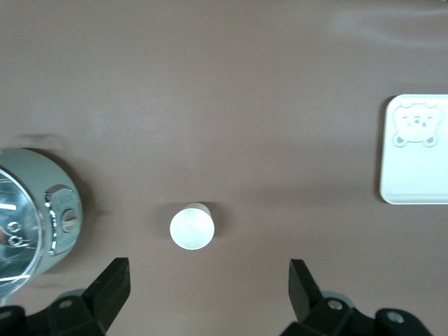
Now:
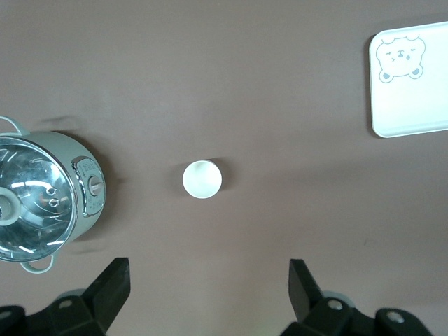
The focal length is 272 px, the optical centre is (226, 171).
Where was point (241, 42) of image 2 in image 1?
[254, 83]
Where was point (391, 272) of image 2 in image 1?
out of view
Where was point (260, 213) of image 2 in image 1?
[249, 267]
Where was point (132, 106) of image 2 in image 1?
[125, 134]
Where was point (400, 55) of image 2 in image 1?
[416, 121]
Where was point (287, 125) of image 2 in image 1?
[290, 177]
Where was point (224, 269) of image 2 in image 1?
[202, 322]
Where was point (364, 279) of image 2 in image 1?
out of view
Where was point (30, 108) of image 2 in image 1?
[9, 120]
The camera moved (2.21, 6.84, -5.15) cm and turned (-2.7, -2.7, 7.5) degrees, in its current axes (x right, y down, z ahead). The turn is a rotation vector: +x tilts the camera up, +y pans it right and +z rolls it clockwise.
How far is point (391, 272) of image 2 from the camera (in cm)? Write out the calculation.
Same point in image 1: out of view, so can't triangulate
Depth by eye ≈ 65.7 cm
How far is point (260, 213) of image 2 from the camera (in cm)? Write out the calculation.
Same point in image 1: (249, 267)
Lens distortion: small
Corrected for the turn = (249, 267) rotated by (2.7, 2.7, -7.5) degrees = (273, 249)
Disparity in y = 249 - 213 = 36 px
Pixels from centre = 249 - 171 = 78 px
Depth = (focal length × move down - pixels from centre × move ahead) / disparity = (272 × 6.84 - 78 × (-5.15)) / 36 = (1860.48 - (-401.7)) / 36 = 2262.18 / 36 = 62.8 cm
